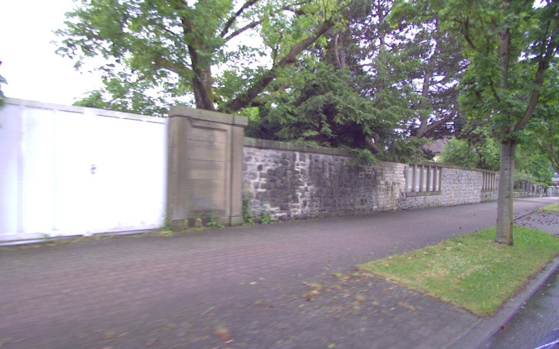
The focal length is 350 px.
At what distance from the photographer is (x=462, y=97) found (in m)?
11.8

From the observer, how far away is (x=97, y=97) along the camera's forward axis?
1186 centimetres

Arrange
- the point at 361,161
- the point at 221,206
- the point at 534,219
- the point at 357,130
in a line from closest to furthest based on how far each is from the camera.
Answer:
1. the point at 221,206
2. the point at 361,161
3. the point at 357,130
4. the point at 534,219

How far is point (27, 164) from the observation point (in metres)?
5.35

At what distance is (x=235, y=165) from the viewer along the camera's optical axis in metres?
7.88

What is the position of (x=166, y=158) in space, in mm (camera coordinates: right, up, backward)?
(-2333, 312, -7021)

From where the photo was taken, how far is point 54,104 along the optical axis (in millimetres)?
5631

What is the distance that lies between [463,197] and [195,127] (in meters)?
20.1

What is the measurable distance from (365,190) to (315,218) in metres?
3.13

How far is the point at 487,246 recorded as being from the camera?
795cm

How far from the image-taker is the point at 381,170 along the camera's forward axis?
1343 cm

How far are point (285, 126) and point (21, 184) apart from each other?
8.33 metres

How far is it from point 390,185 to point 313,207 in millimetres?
4969

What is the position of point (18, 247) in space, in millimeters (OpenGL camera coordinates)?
(-3968, -1071, -5017)

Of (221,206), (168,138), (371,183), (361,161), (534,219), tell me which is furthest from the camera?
(534,219)

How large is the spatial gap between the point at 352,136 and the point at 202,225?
8.92 m

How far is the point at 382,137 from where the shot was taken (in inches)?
593

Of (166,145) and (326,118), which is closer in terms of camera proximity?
(166,145)

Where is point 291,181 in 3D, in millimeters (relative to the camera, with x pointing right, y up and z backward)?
(330, -178, -9523)

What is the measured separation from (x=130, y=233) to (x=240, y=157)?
9.49 ft

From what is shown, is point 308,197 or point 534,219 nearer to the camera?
point 308,197

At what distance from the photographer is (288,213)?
940 cm

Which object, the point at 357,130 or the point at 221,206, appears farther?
the point at 357,130
